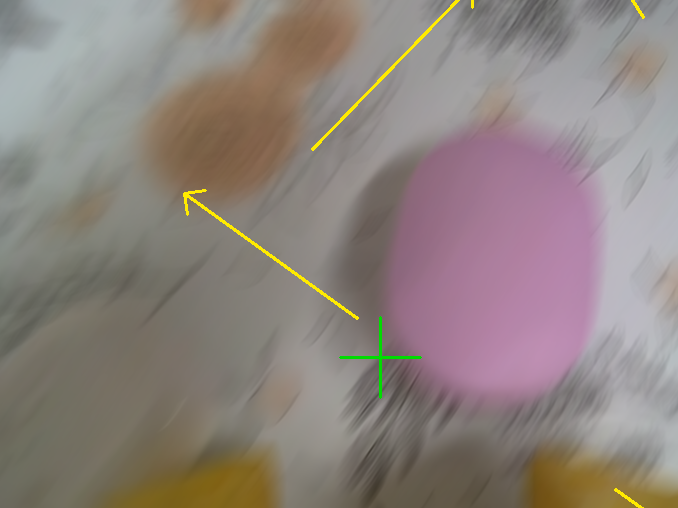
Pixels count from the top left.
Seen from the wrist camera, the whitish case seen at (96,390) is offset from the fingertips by 59 mm to the left.
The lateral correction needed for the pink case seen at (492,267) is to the right.
